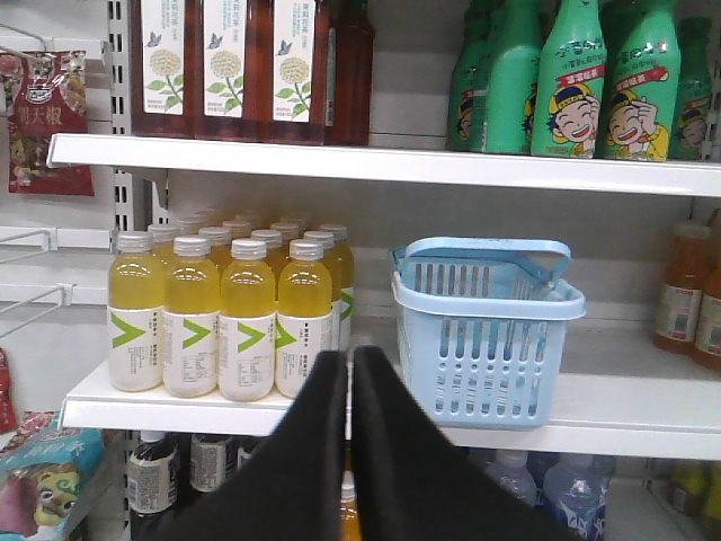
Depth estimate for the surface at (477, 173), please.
0.569 m

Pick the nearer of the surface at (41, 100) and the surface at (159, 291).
the surface at (159, 291)

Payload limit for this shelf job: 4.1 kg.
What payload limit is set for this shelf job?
4.1 kg

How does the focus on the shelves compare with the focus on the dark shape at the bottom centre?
The shelves look fairly sharp, while the dark shape at the bottom centre is blurry.

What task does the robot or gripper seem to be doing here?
Handling items on store shelves

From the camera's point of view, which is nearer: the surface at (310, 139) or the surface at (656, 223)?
the surface at (310, 139)

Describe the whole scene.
White shelves hold rows of bottled goods, including yellow drinks with white caps, green bottles with cartoon faces and dark packages with flower labels. A light blue plastic basket sits on the middle shelf, and more bottles and colourful packets are on the lower shelf and at the left. A dark, blurry shape rises from the bottom centre in front of the shelves.

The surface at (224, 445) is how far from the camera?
0.783 m

